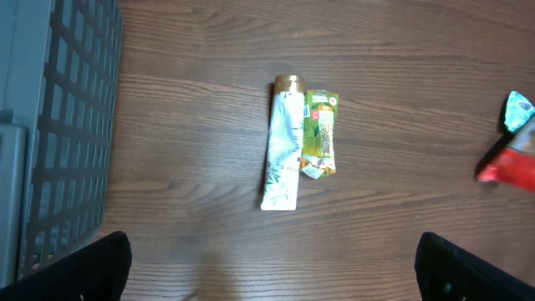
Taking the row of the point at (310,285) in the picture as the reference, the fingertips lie above it.
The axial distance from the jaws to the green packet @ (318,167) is 29.5 cm.
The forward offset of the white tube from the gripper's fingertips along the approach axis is 31.3 cm.
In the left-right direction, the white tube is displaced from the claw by 2.5 cm right.
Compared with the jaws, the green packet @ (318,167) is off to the right.
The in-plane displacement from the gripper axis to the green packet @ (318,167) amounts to 7.7 cm right and 13.5 cm down.
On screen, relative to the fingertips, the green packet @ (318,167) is higher.
